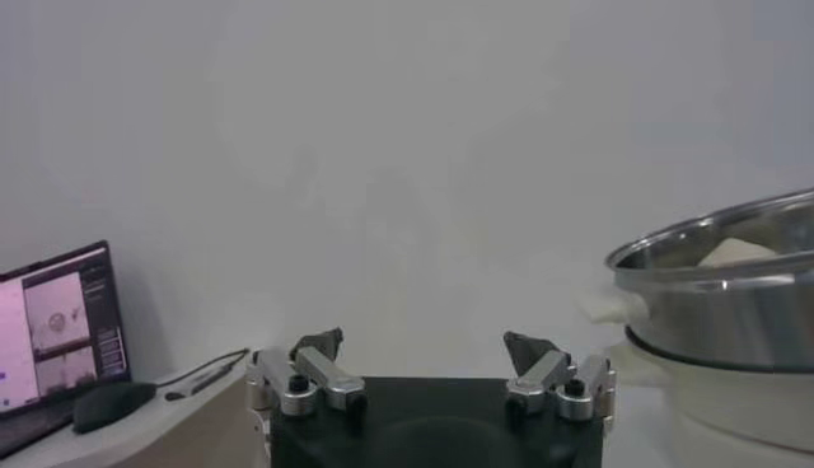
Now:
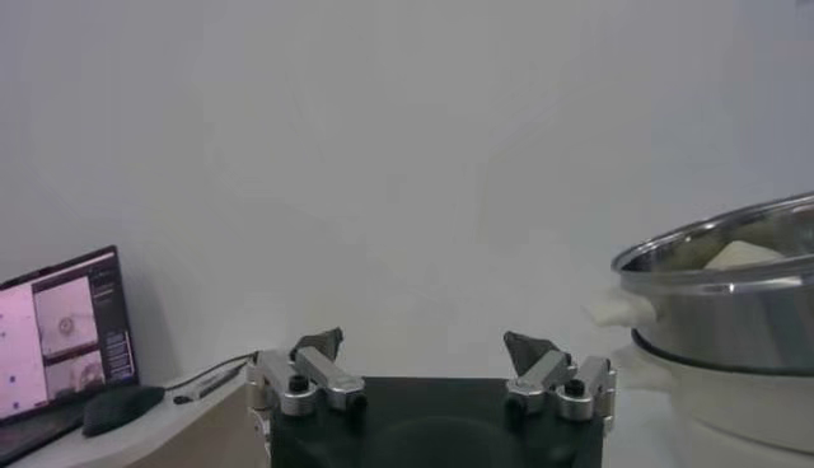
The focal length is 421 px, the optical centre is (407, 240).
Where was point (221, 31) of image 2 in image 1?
[215, 23]
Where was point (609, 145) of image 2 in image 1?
[605, 142]
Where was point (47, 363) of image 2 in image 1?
[38, 359]
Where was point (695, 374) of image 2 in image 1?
[687, 371]
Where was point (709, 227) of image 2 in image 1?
[702, 224]
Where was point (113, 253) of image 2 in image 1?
[105, 249]
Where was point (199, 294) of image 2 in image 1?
[192, 290]
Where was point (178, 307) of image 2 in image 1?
[171, 302]
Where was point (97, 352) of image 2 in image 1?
[88, 349]
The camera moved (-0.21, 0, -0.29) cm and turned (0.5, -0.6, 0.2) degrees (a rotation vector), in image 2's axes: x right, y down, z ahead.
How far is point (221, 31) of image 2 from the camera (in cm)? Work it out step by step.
Match in image 1: (215, 23)
Lens distortion: small
Corrected for the turn = (215, 23) rotated by (-0.5, 0.6, -0.2) degrees = (220, 29)
Disparity in y = 29 - 31 = -2 px, too small to triangulate
Depth ~ 74.8 cm
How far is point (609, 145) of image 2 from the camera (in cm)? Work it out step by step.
Match in image 1: (605, 142)
Lens distortion: small
Corrected for the turn = (605, 142) rotated by (-0.5, 0.6, -0.2) degrees = (610, 145)
Disparity in x = 610 - 609 = 1 px, too small to triangulate
Depth ~ 64.7 cm
